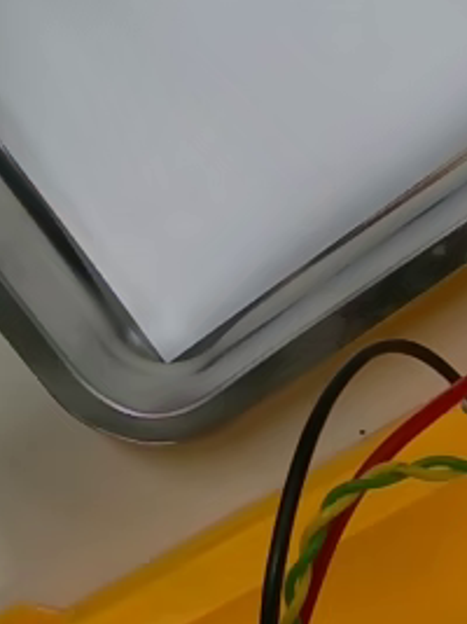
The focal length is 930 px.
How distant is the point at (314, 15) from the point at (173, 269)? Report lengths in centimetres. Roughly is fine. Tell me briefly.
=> Roughly 9 cm in a straight line.
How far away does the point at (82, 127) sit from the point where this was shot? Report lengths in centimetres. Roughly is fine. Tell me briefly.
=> 28 cm from the camera.
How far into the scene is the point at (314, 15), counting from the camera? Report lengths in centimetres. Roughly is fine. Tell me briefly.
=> Somewhere near 26 cm.
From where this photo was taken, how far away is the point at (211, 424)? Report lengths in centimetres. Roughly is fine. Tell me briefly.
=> Roughly 27 cm from the viewpoint.
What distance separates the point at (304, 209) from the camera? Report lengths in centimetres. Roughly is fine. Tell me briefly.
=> 28 cm, roughly.
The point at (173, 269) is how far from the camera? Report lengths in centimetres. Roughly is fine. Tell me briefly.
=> Approximately 29 cm.
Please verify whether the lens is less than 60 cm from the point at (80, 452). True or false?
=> True.
